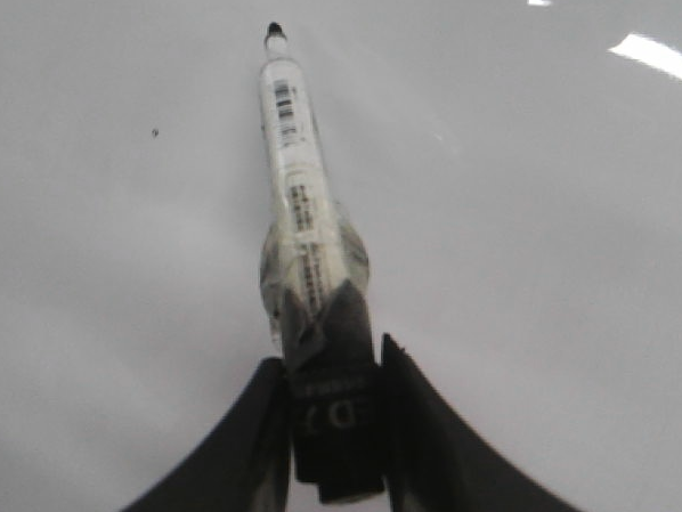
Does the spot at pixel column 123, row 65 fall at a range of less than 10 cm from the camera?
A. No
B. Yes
A.
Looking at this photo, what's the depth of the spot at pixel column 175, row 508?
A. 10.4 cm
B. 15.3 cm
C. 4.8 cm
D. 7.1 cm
D.
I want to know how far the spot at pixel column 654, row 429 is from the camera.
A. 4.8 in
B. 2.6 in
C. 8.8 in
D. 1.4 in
C.
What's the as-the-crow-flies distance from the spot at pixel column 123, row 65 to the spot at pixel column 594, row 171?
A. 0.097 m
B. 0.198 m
B.
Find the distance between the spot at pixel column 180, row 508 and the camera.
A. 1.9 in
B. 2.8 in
B.
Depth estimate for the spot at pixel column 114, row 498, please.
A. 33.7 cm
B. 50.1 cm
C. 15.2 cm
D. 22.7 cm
A.
